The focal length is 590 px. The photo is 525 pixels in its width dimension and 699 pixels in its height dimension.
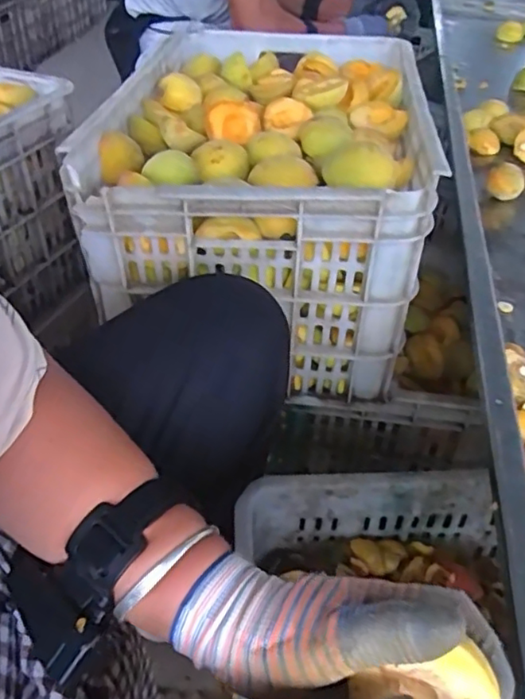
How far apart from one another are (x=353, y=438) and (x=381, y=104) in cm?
41.9

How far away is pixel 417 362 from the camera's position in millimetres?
837

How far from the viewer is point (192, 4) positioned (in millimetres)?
1029

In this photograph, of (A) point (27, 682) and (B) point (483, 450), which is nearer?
(A) point (27, 682)

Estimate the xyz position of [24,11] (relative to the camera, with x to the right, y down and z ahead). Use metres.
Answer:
(-0.922, -1.311, 2.243)

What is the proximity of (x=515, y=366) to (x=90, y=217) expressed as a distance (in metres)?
0.41

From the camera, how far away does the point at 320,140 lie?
0.62 meters

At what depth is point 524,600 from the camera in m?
0.34

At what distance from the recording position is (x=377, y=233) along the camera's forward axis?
538 millimetres

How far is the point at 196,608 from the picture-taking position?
1.000 feet

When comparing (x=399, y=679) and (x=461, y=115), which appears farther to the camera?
(x=461, y=115)

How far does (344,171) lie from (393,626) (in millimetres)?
431

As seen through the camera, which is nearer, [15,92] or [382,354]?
[382,354]

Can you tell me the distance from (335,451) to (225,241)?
375 millimetres

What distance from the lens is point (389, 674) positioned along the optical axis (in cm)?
28.9

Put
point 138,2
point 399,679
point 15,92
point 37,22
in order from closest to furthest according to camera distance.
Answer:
point 399,679, point 15,92, point 138,2, point 37,22

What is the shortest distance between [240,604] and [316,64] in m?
0.74

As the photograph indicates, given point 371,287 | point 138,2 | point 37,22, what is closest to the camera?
point 371,287

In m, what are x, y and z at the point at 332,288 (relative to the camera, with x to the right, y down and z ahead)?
(0.070, -0.061, 0.592)

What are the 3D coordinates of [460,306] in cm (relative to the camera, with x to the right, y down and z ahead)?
(30.7, -6.8, 92.3)

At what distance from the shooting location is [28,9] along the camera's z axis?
226.9cm

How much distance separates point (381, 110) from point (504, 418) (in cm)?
42.1

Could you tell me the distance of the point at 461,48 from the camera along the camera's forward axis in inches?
62.80
